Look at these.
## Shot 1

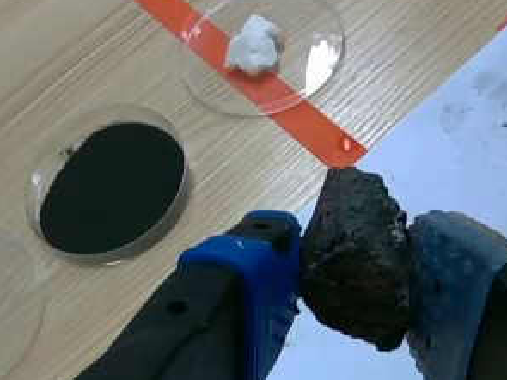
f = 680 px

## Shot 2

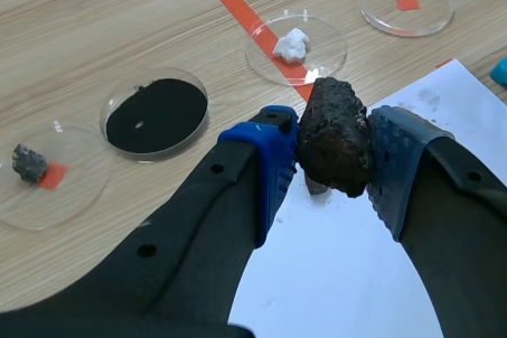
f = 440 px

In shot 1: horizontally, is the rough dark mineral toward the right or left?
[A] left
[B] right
B

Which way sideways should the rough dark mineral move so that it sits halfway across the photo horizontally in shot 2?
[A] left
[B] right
A

